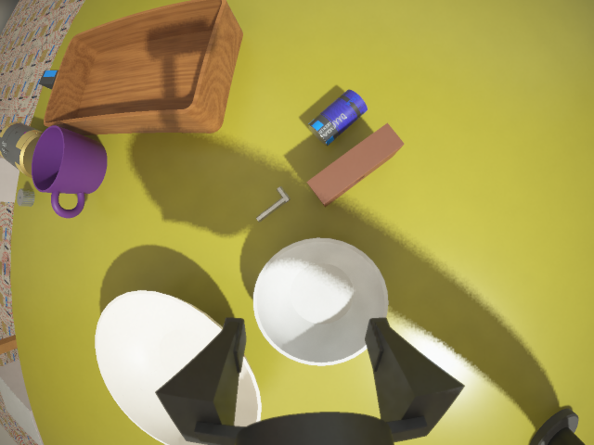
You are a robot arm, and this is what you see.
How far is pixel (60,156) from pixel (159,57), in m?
about 0.18 m
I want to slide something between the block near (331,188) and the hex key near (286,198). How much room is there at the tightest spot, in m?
about 0.02 m
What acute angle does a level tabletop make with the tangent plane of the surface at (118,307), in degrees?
about 64 degrees
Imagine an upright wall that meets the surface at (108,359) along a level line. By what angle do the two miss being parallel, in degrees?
about 26 degrees
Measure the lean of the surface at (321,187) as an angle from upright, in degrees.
about 90 degrees
